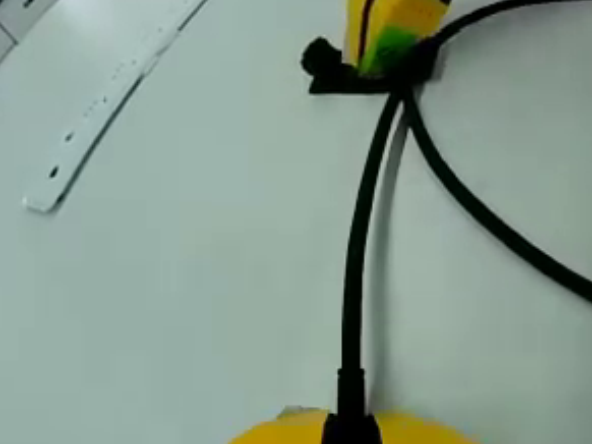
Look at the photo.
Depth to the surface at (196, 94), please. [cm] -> 26
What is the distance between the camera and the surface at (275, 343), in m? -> 0.15
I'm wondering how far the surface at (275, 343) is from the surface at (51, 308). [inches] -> 6
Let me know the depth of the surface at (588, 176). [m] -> 0.13
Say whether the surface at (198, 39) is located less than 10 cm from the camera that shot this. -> No
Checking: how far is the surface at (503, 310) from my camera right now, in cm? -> 12
